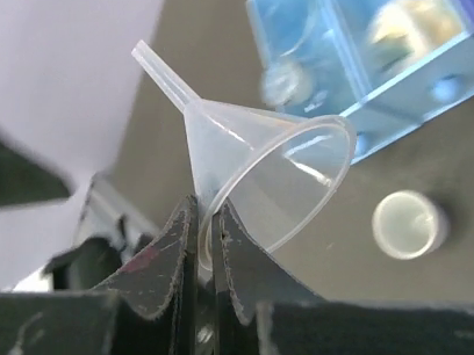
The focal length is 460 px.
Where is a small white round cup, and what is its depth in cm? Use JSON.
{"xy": [409, 224], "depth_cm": 33.2}
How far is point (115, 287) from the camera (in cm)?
7.8
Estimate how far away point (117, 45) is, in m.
0.748
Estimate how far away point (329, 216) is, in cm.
40.4
